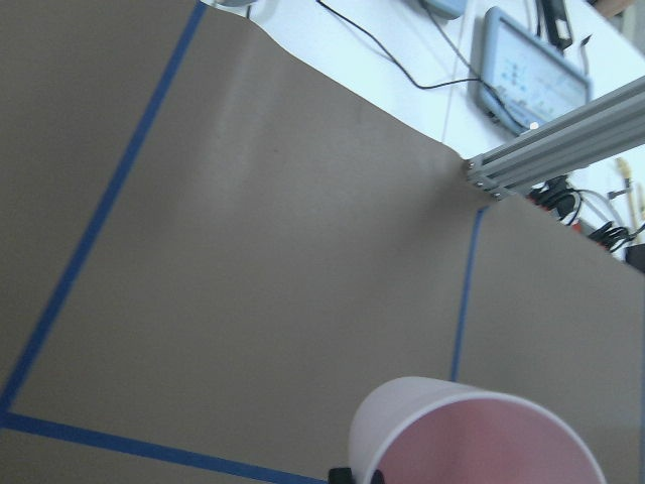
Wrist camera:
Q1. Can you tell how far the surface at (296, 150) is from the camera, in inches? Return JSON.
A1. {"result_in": 19.4}

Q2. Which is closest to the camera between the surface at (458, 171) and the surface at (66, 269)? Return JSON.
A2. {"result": "surface at (66, 269)"}

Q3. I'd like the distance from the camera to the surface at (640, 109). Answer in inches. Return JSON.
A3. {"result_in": 16.0}

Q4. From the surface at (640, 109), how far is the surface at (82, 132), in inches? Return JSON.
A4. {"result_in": 18.4}

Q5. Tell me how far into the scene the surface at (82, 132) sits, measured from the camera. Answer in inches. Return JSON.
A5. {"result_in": 14.3}

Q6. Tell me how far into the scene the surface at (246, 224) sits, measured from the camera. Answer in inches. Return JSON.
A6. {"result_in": 17.3}

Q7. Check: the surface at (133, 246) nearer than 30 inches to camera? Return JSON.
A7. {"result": true}

